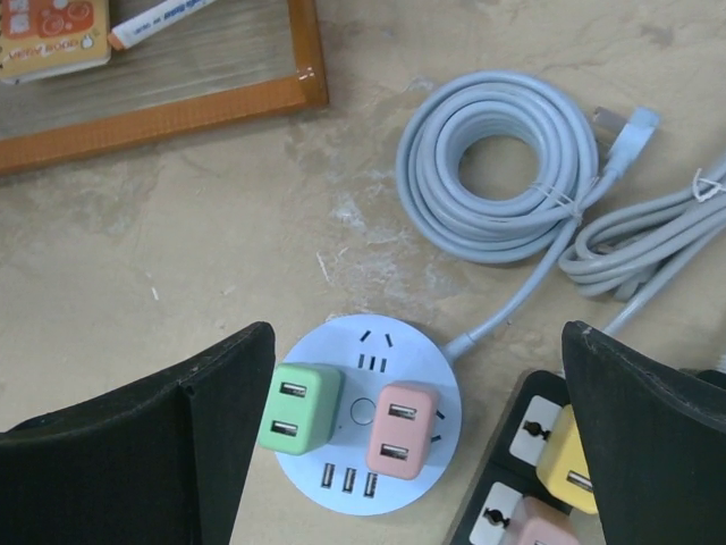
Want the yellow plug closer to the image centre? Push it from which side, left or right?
right

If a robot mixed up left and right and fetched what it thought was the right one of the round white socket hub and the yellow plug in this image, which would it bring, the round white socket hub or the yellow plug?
the round white socket hub

